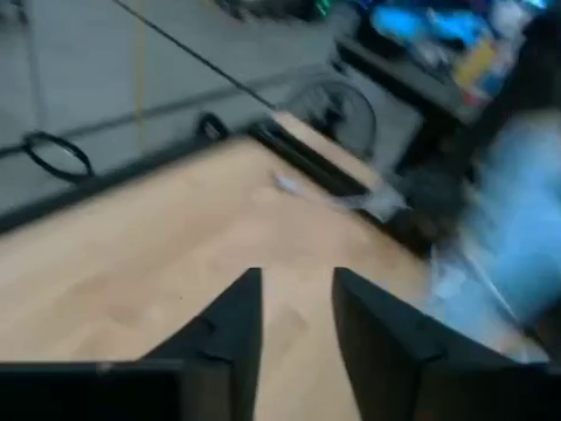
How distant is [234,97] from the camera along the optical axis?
2.71 metres

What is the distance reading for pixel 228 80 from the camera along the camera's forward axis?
9.481ft

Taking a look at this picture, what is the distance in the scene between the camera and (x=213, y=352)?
0.196 feet

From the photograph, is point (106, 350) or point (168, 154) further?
point (168, 154)

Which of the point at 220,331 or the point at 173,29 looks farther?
the point at 173,29

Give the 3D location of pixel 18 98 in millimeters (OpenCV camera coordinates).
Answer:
(-1391, -592, 1918)

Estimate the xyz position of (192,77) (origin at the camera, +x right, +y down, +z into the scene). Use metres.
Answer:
(-0.646, -0.966, 2.726)

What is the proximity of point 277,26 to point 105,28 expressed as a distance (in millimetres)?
2030

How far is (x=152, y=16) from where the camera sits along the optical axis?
3.29m

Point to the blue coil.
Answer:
[538,234]

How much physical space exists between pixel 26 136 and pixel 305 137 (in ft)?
4.11

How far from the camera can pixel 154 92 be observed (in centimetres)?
240.8

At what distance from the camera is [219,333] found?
6.6 cm

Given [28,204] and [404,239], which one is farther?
[404,239]

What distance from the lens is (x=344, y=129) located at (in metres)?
2.21

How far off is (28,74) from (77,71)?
0.28 metres

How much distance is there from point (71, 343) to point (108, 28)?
3133 millimetres

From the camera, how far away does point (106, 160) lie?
1810 mm
